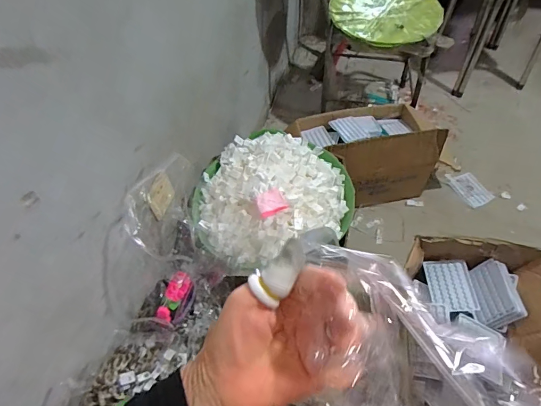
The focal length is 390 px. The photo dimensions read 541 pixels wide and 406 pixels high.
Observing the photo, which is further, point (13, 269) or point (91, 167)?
point (91, 167)

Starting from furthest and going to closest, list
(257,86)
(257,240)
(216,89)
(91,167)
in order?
1. (257,86)
2. (216,89)
3. (257,240)
4. (91,167)

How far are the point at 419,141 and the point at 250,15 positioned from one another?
0.626m

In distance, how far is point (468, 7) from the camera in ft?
5.659

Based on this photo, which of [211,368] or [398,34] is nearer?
[211,368]

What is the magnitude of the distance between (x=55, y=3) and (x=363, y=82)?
1386 mm

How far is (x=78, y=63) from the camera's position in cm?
55.7

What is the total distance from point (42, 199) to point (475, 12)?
1.891 metres

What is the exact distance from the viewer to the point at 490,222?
4.170 feet

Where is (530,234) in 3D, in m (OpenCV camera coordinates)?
(0.832, 0.101, 1.247)

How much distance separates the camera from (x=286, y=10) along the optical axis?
61.28 inches

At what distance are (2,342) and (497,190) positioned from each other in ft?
4.577

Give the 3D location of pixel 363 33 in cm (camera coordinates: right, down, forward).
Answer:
(28.1, -50.9, 117.3)

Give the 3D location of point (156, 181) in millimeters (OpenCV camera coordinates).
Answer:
(-243, -45, 833)

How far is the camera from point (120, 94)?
2.140 feet

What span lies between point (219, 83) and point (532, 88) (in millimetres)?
1564

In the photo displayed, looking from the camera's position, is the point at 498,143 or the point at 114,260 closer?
the point at 114,260

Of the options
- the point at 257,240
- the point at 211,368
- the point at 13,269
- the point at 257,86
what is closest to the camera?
the point at 211,368

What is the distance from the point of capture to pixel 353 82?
168.4 cm

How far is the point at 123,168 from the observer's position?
0.713 m

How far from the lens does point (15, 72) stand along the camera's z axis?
468 millimetres

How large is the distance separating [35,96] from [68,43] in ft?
0.295

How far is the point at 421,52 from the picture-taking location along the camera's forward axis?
1.194 meters
